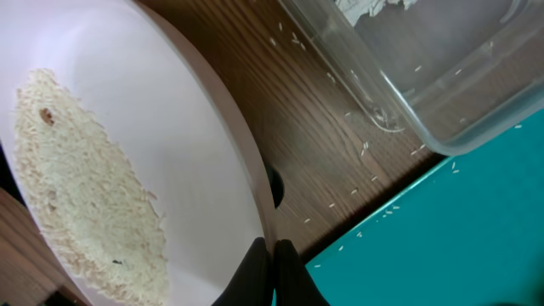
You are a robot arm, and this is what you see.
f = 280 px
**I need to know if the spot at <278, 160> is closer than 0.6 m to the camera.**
yes

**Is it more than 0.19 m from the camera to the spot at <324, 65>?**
yes

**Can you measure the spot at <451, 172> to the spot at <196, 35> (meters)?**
Best guess: 0.277 m.

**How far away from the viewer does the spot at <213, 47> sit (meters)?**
Roughly 0.250 m from the viewpoint.

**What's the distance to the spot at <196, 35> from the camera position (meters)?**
Roughly 0.248 m from the viewpoint.

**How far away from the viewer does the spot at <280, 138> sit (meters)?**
Somewhere near 0.269 m.

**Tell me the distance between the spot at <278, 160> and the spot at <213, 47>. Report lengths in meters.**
0.121 m or so.

